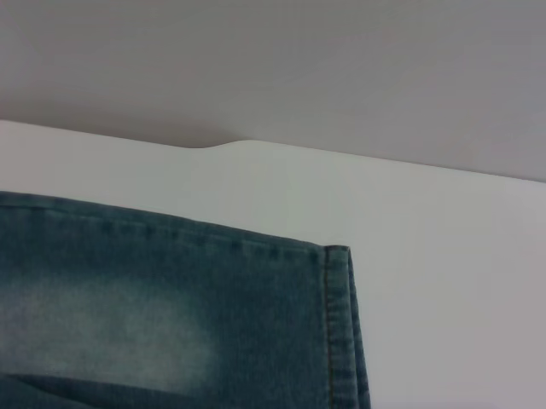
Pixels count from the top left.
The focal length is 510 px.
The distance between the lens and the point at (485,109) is 0.389m.
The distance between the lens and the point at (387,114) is 0.407m.
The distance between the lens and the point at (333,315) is 0.341m.
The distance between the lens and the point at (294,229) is 0.394m.
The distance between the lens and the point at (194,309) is 0.335m.
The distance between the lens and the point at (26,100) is 0.447m.
